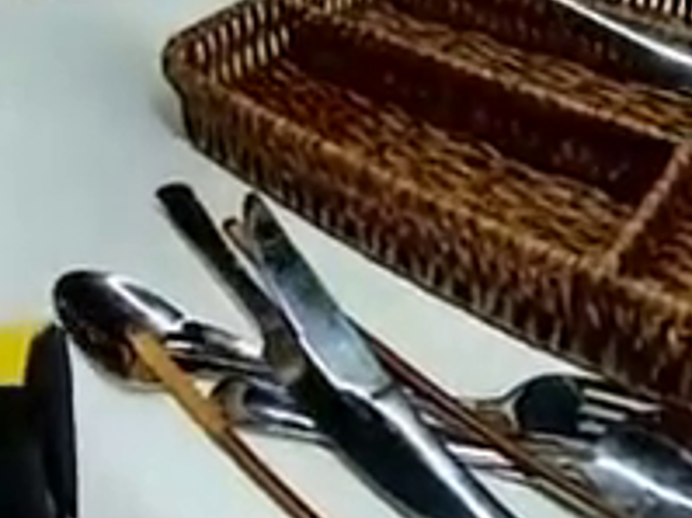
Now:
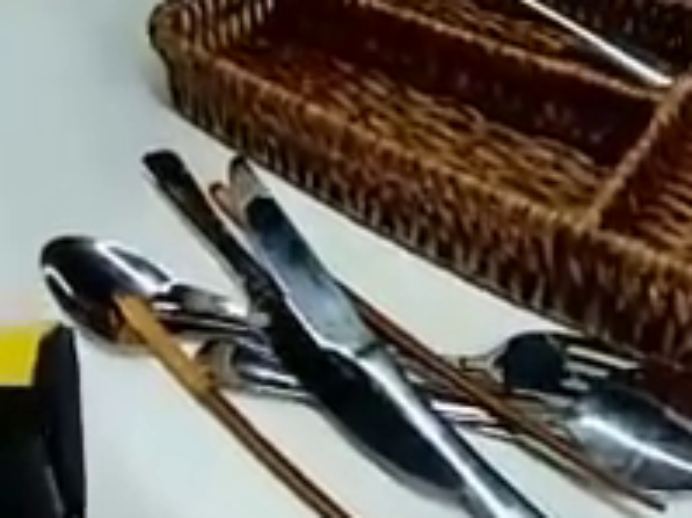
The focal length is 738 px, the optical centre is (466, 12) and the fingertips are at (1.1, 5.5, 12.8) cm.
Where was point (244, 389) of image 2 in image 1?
[258, 429]
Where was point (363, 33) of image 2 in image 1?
[379, 66]
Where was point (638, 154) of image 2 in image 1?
[657, 196]
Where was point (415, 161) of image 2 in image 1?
[432, 202]
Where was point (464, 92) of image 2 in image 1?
[481, 128]
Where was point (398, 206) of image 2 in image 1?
[414, 245]
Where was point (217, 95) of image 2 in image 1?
[231, 129]
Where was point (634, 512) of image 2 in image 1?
out of view
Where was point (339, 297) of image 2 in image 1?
[353, 337]
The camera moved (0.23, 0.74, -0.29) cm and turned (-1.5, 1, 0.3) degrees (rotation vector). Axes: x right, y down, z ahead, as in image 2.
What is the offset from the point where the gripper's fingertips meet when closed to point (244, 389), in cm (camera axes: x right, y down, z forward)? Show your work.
Match in image 1: (258, 429)
Lens distortion: too large to triangulate
Depth ≈ 22.8 cm
Right of the camera ≈ -7.9 cm
Down from the camera ≈ 13.4 cm
From the fingertips = (right, down, depth) - fingertips = (-7.9, 13.4, 22.8) - (1.1, 5.5, 12.8) = (-9.0, 7.9, 10.0) cm
Is that point where the fingertips would close? no
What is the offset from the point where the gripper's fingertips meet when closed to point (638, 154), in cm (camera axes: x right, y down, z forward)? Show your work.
Match in image 1: (657, 196)
Lens distortion: too large to triangulate
Depth ≈ 26.3 cm
Right of the camera ≈ 6.3 cm
Down from the camera ≈ 5.2 cm
From the fingertips = (right, down, depth) - fingertips = (6.3, 5.2, 26.3) - (1.1, 5.5, 12.8) = (5.2, -0.3, 13.5) cm
Is that point where the fingertips would close? no
